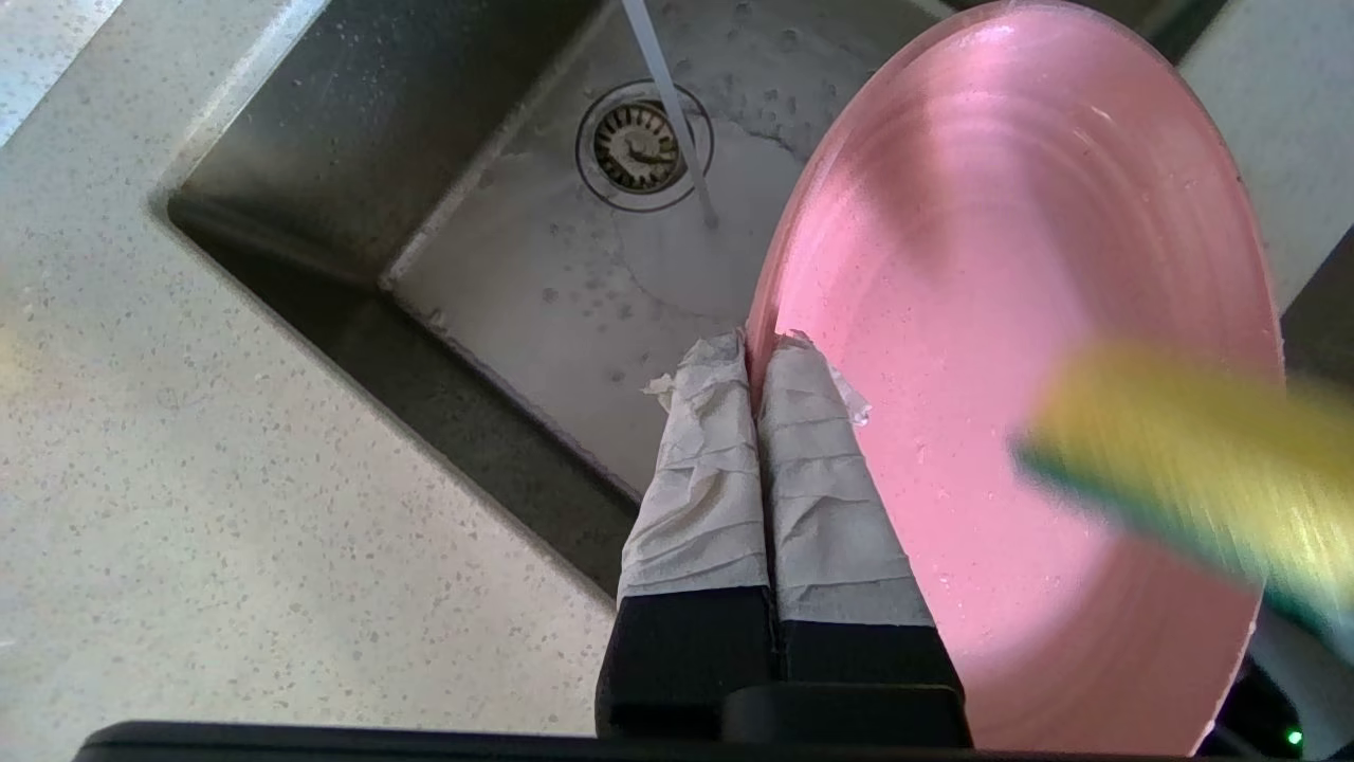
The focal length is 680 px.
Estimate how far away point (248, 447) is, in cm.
36.3
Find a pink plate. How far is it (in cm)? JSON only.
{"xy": [1018, 220], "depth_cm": 20.1}
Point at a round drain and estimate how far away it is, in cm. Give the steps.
Pixel: (632, 162)
Edge pixels: (577, 146), (712, 146)
Apparent size = 712 - 577 = 135 px
Physical size ≈ 12.7 cm
Distance from the camera = focal length * physical size / apparent size = 680 * 12.7 / 135 = 64.0 cm
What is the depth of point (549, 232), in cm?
62.6
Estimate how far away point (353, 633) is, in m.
0.344
